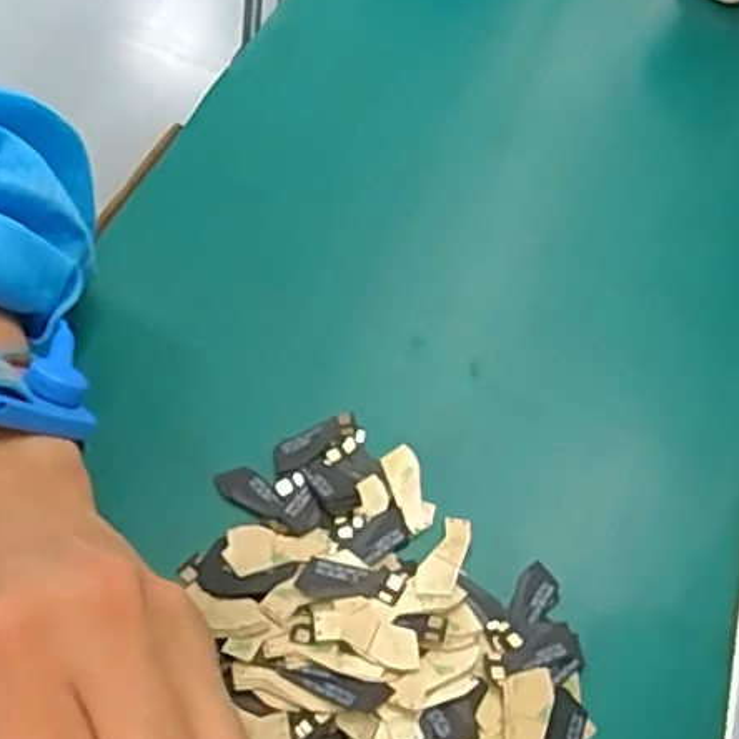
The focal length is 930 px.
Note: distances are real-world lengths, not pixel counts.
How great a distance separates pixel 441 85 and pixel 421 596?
0.391 metres

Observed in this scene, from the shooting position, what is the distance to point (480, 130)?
59.6cm

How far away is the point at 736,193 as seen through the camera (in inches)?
19.82

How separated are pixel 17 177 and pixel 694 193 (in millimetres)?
365

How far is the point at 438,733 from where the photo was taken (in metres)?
0.304

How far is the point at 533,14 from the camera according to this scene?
631 millimetres

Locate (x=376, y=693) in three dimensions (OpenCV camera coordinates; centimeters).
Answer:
(0.3, 10.5, 30.8)

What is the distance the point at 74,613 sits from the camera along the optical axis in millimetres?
182

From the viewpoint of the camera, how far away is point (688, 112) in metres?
0.545

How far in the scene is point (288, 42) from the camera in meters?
0.637

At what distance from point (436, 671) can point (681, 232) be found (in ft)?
1.024

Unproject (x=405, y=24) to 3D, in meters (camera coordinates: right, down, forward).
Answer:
(0.026, -0.238, 0.637)

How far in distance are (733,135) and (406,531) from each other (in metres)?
0.326

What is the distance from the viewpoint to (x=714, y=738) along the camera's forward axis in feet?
1.087

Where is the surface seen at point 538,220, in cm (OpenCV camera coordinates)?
(10.6, -9.3, 57.2)

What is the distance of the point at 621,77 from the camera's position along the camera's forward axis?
0.578m
